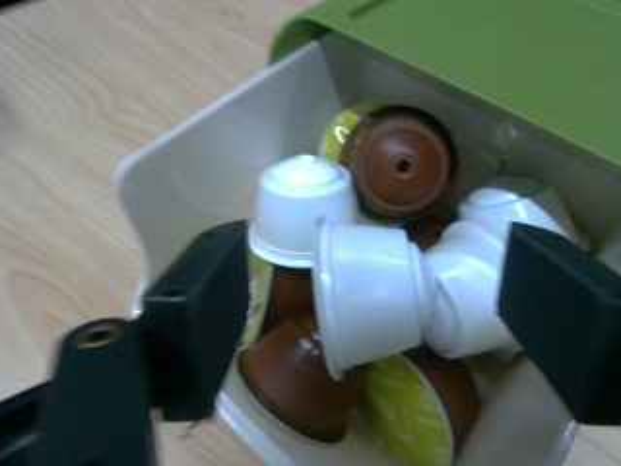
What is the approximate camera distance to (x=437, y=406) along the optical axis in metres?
0.145

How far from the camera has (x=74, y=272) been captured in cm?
23.9

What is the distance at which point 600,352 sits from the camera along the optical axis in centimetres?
6.5

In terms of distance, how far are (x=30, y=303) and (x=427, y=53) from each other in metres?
0.229

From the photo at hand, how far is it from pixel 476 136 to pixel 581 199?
4.9 centimetres

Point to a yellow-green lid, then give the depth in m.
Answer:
(408,408), 0.155 m

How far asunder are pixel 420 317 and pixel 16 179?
0.279 m

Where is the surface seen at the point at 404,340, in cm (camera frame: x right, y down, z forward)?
(2.9, 3.3, 12.8)

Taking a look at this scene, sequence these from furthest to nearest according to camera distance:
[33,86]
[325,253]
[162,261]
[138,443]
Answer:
1. [33,86]
2. [162,261]
3. [325,253]
4. [138,443]

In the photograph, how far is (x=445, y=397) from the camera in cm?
14.6

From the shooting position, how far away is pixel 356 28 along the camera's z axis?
0.151m

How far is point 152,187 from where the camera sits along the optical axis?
0.154m

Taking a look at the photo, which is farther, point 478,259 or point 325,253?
point 478,259

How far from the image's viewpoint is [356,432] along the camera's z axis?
17.2cm

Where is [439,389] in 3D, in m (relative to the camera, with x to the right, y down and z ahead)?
(0.046, 0.055, 0.147)

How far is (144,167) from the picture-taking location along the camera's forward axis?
148 millimetres

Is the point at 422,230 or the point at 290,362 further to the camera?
the point at 422,230

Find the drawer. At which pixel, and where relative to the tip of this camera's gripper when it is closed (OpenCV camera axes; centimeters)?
(185, 175), offset (-6.2, -2.8, 4.9)

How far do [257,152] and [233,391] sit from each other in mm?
94
